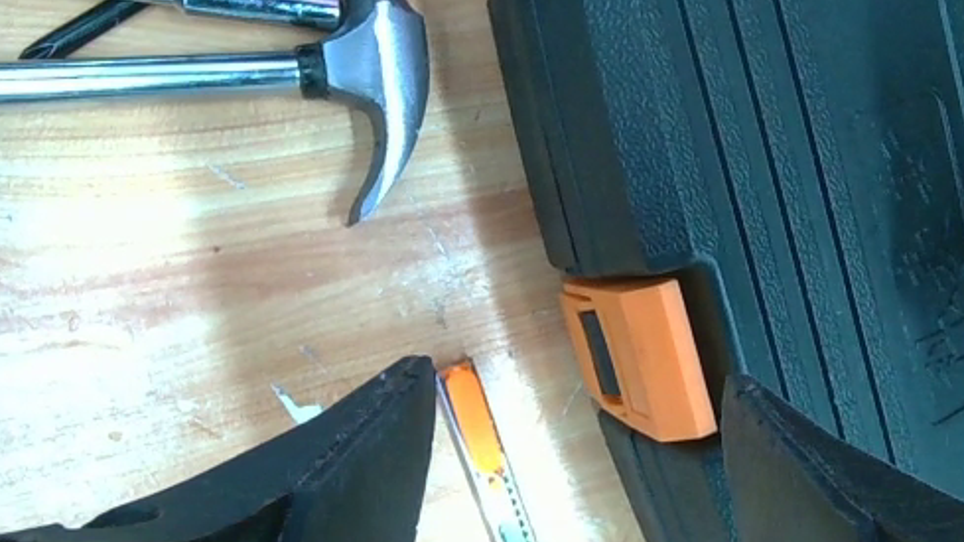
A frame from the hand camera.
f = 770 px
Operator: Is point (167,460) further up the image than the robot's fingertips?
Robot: No
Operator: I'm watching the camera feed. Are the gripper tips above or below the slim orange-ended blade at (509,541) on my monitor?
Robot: Above
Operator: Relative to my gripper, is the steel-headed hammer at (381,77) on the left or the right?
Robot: Left
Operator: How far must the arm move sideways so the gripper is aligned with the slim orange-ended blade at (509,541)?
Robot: Left: 19 millimeters
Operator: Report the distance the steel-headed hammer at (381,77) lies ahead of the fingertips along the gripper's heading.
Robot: 71 millimeters
